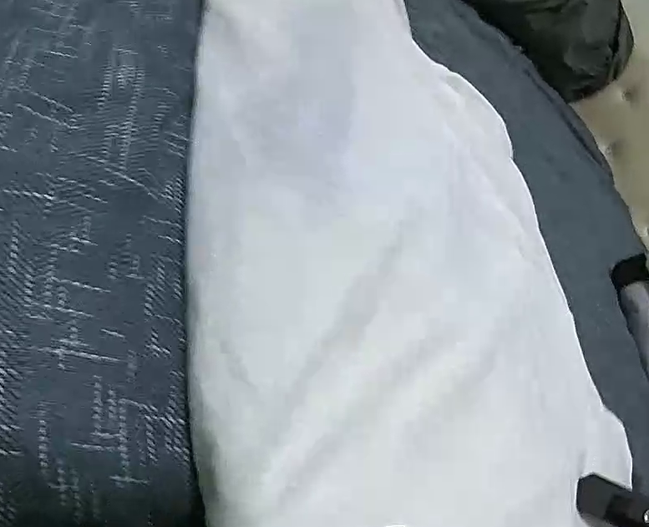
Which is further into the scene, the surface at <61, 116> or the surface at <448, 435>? the surface at <448, 435>
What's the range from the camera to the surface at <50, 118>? about 4.9 inches
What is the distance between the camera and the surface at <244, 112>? about 6.6 inches
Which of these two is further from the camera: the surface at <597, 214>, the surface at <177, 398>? the surface at <597, 214>
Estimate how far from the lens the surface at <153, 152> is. about 5.6 inches
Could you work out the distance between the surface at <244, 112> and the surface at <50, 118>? about 2.5 inches
